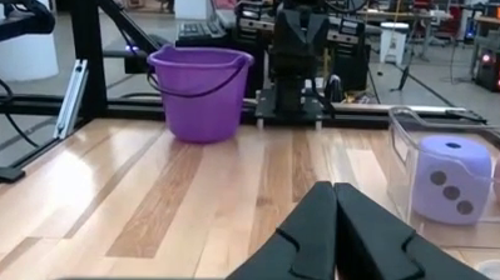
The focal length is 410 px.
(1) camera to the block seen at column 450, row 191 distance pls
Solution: about 441 mm
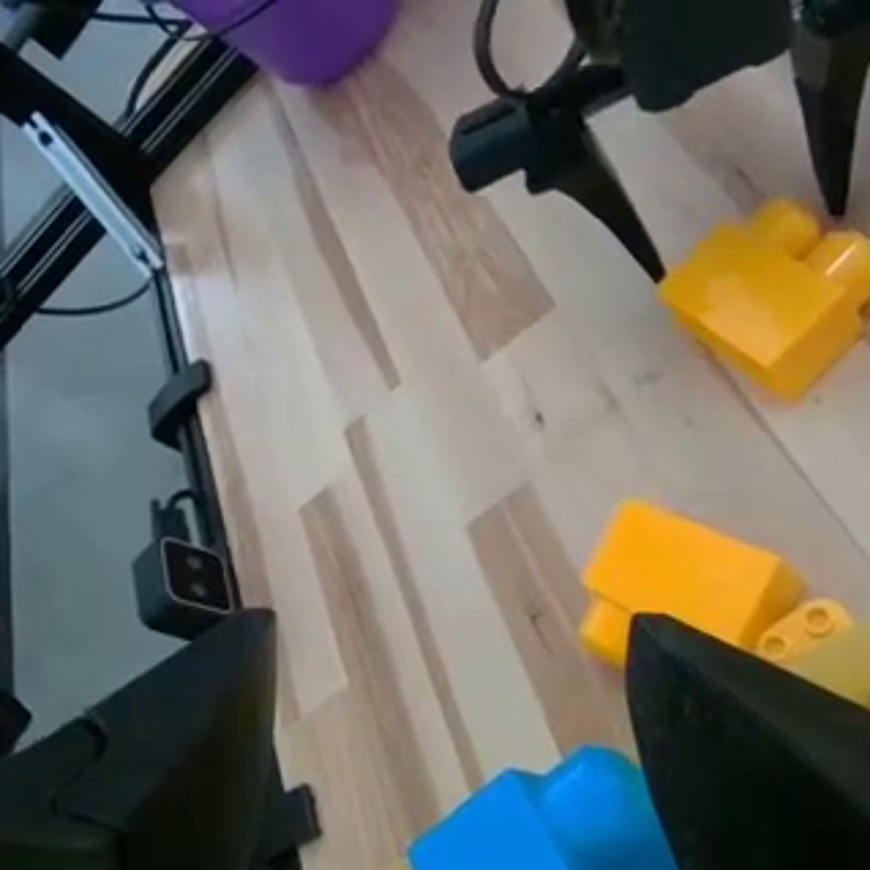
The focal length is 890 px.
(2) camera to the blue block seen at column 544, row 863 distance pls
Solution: about 204 mm
